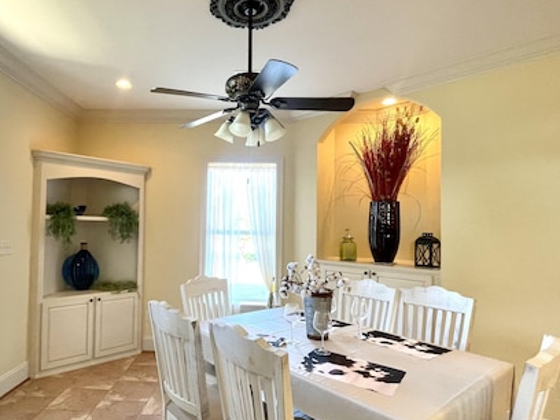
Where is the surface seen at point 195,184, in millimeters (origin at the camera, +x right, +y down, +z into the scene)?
(-1009, -291, 4170)

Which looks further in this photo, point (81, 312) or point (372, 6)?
point (81, 312)

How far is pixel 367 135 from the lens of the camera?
4231 millimetres

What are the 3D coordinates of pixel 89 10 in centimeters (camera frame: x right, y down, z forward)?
(-120, -125, 215)

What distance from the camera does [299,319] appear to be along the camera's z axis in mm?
2372

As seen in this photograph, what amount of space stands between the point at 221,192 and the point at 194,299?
1.83 metres

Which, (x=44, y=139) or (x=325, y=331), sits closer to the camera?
(x=325, y=331)

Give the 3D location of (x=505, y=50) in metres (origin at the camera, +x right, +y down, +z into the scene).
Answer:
(1.61, -1.17, 3.01)

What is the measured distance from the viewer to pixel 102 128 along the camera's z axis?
4.11 m

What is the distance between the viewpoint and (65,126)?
377 cm

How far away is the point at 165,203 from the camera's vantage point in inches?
163

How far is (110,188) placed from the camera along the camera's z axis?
4149 mm

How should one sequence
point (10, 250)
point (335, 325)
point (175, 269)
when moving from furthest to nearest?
point (175, 269) → point (10, 250) → point (335, 325)

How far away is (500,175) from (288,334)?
2.11m

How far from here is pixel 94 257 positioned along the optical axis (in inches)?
158

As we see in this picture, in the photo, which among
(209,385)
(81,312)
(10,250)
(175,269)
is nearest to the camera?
(209,385)

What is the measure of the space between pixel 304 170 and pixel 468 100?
64.5 inches

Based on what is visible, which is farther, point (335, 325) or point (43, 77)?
point (43, 77)

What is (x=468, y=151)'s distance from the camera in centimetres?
327

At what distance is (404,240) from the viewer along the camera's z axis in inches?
161

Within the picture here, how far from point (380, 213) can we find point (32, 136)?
11.2ft

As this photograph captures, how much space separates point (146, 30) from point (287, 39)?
994mm

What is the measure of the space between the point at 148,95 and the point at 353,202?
8.23ft
